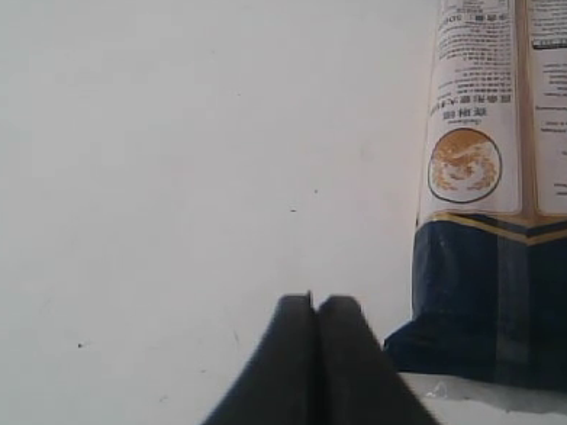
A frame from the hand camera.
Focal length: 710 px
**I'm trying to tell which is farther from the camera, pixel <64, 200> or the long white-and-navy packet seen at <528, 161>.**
pixel <64, 200>

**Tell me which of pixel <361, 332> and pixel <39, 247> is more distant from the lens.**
pixel <39, 247>

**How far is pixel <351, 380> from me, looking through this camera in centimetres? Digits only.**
9.0

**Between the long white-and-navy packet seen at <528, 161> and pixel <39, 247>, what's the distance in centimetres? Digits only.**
22.1

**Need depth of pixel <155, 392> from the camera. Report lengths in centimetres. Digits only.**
27.3

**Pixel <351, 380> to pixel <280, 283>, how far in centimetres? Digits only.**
20.8

